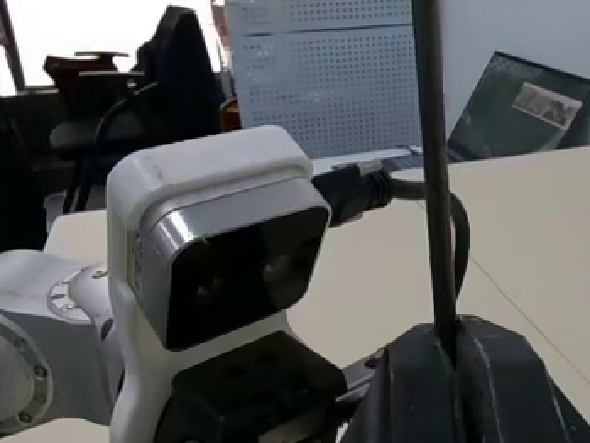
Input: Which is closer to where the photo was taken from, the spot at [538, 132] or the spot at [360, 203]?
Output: spot at [360, 203]
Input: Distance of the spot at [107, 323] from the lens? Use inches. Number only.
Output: 8.6
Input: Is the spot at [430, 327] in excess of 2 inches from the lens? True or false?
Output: True.
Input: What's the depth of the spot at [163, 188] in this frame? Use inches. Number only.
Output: 5.9
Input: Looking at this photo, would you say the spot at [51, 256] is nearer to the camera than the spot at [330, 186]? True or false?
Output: False.
